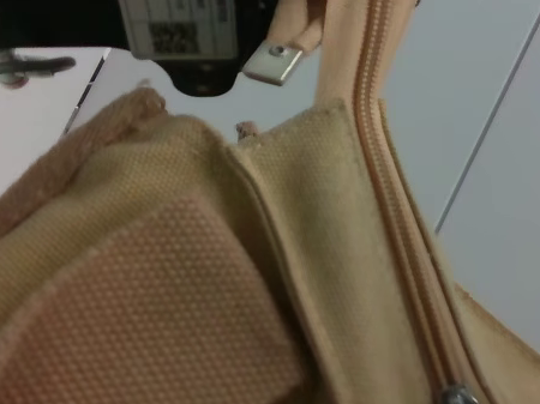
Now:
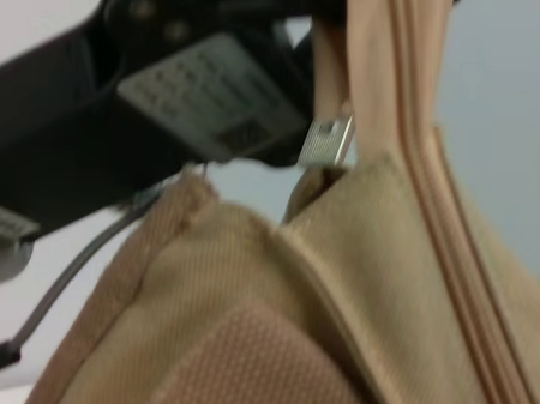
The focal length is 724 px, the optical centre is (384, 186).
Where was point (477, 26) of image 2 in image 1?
[405, 84]
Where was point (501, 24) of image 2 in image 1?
[428, 88]
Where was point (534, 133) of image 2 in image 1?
[431, 191]
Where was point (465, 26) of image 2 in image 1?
[394, 81]
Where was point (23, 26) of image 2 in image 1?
out of view
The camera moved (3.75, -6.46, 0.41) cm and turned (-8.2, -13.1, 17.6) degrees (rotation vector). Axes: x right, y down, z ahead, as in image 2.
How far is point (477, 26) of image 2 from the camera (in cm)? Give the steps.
Same point in image 1: (405, 84)
Lens distortion: small
Corrected for the turn = (405, 84) rotated by (8.2, 13.1, -17.6) degrees = (525, -56)
Shift in y = -56 − 26 = -82 px
Pixels from centre = -56 − 186 = -242 px
Depth = (focal length × move down − pixels from centre × move ahead) ÷ shift = (724 × (-6.46) − (-242) × 0.41) ÷ (-82) = (-4677.04 − (-99.22)) ÷ (-82) = -4577.82 ÷ (-82) = 55.8 cm
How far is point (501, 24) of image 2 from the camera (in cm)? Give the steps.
Same point in image 1: (428, 88)
Lens distortion: small
Corrected for the turn = (428, 88) rotated by (8.2, 13.1, -17.6) degrees = (550, -61)
Shift in y = -61 − 24 = -85 px
Pixels from centre = -61 − 186 = -247 px
Depth = (focal length × move down − pixels from centre × move ahead) ÷ shift = (724 × (-6.46) − (-247) × 0.41) ÷ (-85) = (-4677.04 − (-101.27)) ÷ (-85) = -4575.77 ÷ (-85) = 53.8 cm
